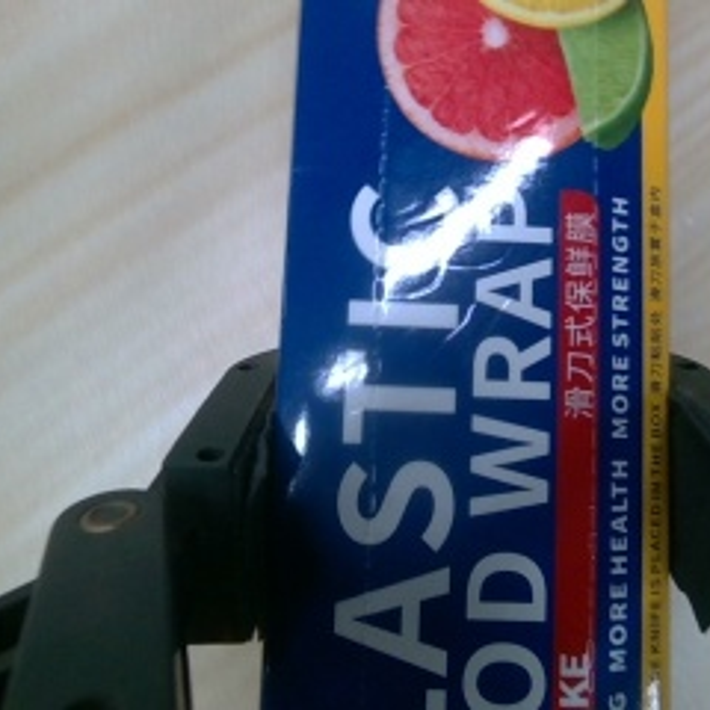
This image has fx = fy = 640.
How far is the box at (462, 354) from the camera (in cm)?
8.7
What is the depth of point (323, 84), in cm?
9.0
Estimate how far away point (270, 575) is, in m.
0.081
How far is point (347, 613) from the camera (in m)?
0.080
